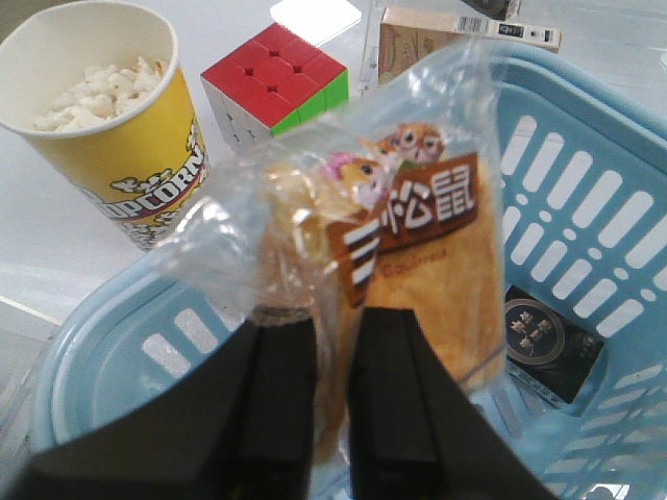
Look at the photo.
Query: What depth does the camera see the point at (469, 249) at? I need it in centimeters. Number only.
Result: 13.5
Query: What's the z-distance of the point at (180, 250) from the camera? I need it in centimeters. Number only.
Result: 11.3
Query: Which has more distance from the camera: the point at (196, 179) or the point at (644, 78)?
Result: point at (644, 78)
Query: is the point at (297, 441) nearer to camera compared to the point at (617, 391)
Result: yes
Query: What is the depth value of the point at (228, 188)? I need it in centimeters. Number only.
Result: 11.5
